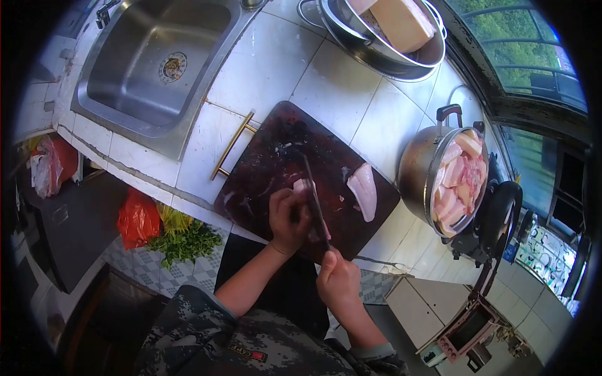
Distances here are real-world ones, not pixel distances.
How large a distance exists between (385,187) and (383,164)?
55 mm

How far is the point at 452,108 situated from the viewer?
0.271 m

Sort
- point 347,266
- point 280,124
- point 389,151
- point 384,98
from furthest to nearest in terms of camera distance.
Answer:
point 389,151 > point 384,98 > point 280,124 > point 347,266

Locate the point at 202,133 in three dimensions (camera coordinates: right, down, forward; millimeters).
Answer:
(-199, -117, 326)

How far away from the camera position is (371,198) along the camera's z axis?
37.6cm

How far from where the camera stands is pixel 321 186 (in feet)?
1.254

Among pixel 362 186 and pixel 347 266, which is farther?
pixel 362 186

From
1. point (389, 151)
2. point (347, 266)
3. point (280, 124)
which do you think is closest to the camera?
point (347, 266)

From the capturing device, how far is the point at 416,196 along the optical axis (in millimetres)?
352

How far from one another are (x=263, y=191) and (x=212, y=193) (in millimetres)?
113

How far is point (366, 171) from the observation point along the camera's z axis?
374 mm

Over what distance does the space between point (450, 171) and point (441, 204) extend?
71 millimetres

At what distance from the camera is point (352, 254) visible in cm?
46.3

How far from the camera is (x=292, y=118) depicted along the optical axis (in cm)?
32.8

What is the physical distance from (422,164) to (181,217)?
1156 mm

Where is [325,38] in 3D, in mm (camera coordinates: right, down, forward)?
(44, -321, 302)

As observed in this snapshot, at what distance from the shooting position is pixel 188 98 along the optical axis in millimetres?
301

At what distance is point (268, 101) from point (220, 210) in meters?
0.234

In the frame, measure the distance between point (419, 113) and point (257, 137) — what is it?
39.0 cm

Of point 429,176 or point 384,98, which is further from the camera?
point 384,98

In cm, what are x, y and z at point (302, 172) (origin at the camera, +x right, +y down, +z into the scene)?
(-0.3, -4.0, 36.4)

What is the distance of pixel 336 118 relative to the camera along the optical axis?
14.33 inches

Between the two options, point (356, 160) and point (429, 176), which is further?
point (356, 160)
